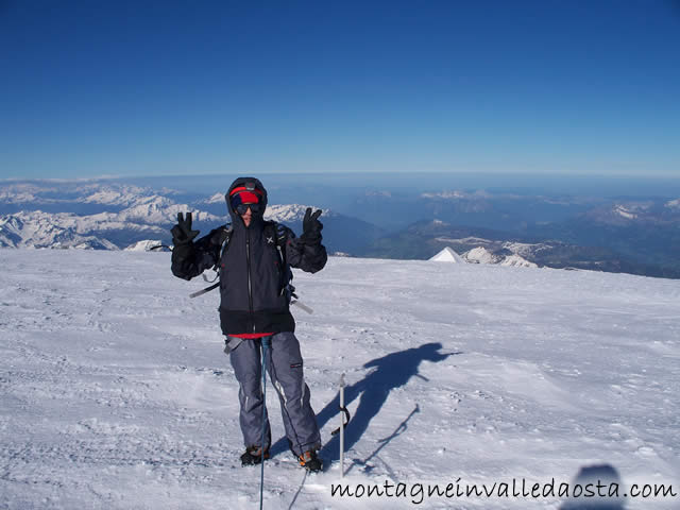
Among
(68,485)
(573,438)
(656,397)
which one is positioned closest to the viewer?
(68,485)

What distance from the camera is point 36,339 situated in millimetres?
7270

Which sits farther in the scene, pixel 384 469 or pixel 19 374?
pixel 19 374

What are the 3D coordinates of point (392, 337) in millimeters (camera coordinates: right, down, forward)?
(1224, 1916, 8453)

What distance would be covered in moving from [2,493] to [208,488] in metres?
1.72

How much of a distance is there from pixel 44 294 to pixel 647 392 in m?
14.5

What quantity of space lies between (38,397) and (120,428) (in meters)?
1.64

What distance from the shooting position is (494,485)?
3475 millimetres

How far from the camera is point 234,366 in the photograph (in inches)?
144

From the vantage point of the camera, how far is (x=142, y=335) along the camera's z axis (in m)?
7.96

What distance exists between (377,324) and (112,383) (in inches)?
233

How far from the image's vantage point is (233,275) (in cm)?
363

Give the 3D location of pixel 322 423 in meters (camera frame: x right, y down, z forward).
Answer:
(-0.23, 2.17, 4.68)

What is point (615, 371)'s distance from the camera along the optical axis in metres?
6.70

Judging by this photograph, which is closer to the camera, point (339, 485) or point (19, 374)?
point (339, 485)

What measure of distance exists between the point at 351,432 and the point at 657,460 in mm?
3211

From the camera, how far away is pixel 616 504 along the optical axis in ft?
10.6

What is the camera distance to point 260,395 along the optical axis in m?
3.70

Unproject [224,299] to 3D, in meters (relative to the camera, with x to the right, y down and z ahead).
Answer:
(-1.17, 0.45, 3.68)

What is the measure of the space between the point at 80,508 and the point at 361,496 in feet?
7.69

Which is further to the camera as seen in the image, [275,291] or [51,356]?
[51,356]

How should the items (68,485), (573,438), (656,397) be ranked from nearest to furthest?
(68,485)
(573,438)
(656,397)

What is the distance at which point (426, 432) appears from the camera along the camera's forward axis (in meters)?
4.38
